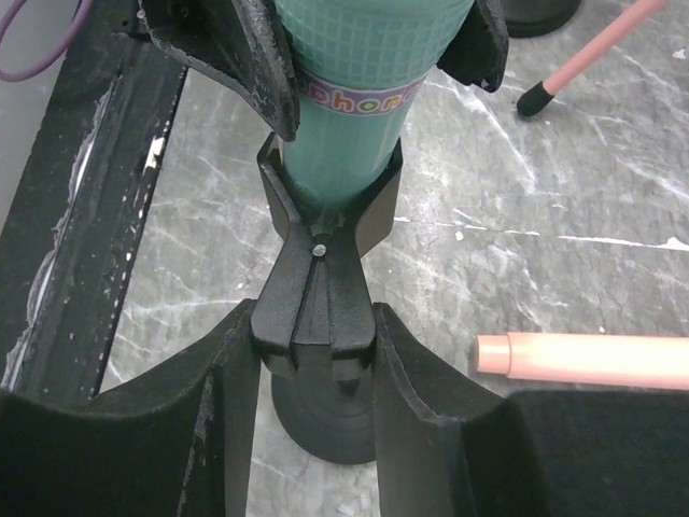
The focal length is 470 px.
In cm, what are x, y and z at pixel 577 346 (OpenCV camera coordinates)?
(15.3, 5.8, 30.9)

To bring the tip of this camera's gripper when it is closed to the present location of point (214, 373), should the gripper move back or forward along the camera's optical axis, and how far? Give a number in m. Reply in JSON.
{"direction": "back", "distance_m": 0.061}

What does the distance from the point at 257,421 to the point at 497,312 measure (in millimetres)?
192

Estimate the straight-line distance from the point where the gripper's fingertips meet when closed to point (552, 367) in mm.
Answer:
221

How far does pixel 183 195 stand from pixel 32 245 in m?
0.129

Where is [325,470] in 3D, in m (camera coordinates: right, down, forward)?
(-0.013, 0.145, 0.321)

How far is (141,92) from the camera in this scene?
420 mm

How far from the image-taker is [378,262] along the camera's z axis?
1.191 feet

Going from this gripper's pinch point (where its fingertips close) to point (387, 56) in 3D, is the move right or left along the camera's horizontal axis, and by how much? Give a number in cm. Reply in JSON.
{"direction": "right", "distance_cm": 1.7}

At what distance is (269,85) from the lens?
94mm

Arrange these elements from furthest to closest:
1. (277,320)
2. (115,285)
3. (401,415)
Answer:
(115,285), (277,320), (401,415)

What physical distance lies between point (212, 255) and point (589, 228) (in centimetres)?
29.6

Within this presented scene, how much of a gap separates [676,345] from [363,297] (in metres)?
0.274

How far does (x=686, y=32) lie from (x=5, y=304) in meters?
0.619

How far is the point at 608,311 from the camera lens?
34.4 cm

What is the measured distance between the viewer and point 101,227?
38.1cm

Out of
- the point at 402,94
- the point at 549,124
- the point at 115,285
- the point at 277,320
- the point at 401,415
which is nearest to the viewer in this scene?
the point at 401,415

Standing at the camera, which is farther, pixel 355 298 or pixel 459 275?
pixel 459 275

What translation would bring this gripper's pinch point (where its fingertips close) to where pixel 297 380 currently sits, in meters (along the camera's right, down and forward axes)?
(-0.025, 0.069, 0.183)

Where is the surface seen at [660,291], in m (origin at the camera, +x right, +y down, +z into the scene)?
(0.233, 0.024, 0.346)

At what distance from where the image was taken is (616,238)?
0.360m

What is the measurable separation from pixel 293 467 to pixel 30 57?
444 millimetres

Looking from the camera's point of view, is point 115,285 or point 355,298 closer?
point 355,298

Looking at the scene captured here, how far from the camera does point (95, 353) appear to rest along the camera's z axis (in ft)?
1.153

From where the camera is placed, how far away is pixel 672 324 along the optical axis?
13.34 inches

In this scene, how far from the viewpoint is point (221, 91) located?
418 millimetres
